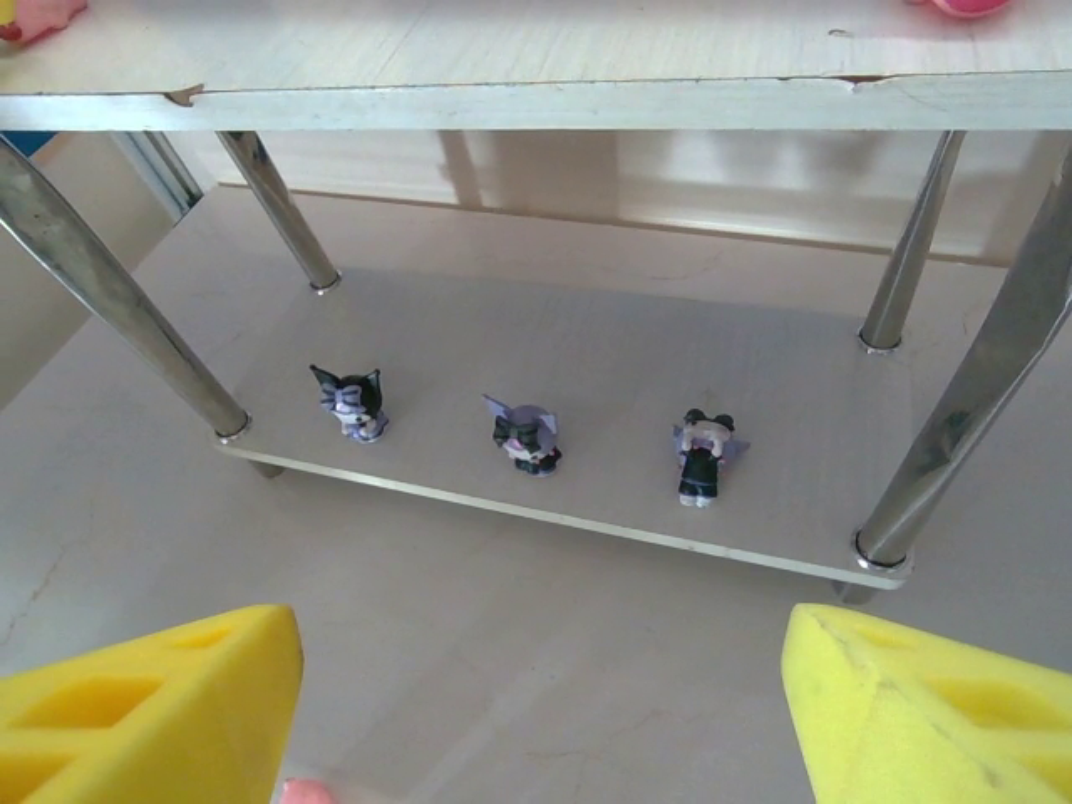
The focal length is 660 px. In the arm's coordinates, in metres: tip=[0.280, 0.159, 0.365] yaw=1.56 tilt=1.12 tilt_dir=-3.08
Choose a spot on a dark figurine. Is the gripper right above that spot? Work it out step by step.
Dark figurine: pixel (352, 397)
Where the gripper would land: below the image
Error right in the image ≈ -0.162 m
Error up in the image ≈ 0.237 m
Image right, in the arm's axes = (cos(yaw), sin(yaw)) = (cos(1.56), sin(1.56)) = (0.011, 1.000)
Image up, in the arm's axes = (-sin(yaw), cos(yaw)) = (-1.000, 0.011)
Move = error right * image right + error up * image up = -0.162 * (0.011, 1.000) + 0.237 * (-1.000, 0.011) = (-0.239, -0.159) m
New position = tip + move = (0.280, 0.159) + (-0.239, -0.159) = (0.041, 0.000) m
Distance to move = sqrt((-0.239)^2 + (-0.159)^2) = 0.287 m
Lined up (within 0.02 m)? 0.287 >= 0.02, so no
